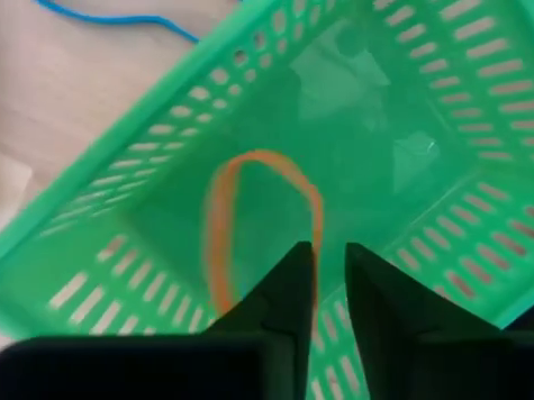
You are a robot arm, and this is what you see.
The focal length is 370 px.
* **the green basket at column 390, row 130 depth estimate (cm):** 14.6
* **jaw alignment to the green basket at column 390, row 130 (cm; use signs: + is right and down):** [2.6, -2.9]
